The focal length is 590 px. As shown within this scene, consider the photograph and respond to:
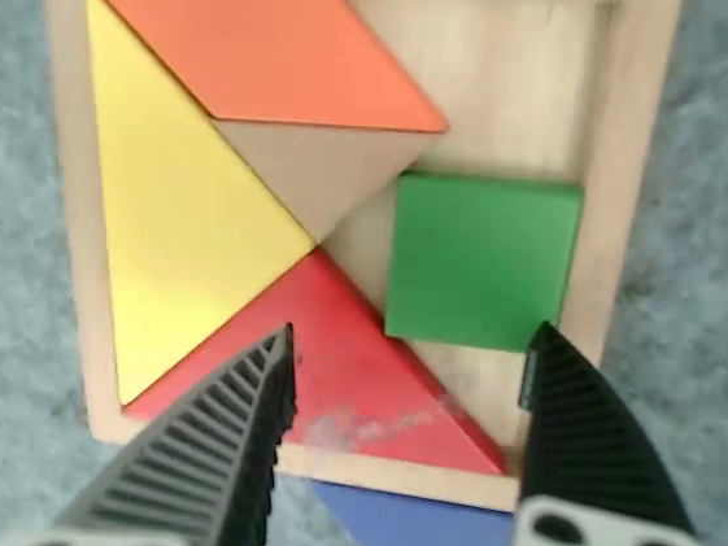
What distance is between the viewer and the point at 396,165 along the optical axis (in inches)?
4.50

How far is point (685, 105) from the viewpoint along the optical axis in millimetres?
103

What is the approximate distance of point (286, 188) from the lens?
0.387ft

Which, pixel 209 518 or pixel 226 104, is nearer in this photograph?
pixel 209 518

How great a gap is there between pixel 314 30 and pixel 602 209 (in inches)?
2.47

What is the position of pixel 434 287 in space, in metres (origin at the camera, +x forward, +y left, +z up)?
(0.120, -0.014, -0.003)

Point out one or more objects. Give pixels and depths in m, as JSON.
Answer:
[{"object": "orange parallelogram", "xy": [270, 57], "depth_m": 0.109}, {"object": "tan triangle", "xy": [310, 173], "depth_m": 0.116}, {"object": "yellow large triangle", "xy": [182, 237], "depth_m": 0.124}, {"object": "red triangle", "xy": [338, 379], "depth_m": 0.131}, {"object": "green square", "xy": [482, 260], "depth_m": 0.117}, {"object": "square wooden tray", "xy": [636, 153], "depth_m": 0.107}]

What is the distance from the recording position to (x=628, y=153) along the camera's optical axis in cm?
10.7

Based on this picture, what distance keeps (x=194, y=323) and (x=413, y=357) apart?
0.049 meters

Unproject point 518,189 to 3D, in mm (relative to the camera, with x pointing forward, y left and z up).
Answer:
(112, -29, 16)

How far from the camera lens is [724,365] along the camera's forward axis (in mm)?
123

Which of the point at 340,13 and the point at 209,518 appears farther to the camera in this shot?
the point at 340,13

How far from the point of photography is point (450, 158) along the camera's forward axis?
0.382ft

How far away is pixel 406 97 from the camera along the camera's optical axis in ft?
0.361

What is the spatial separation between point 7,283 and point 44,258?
0.52 inches

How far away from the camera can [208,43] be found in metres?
0.109

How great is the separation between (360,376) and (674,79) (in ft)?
0.269
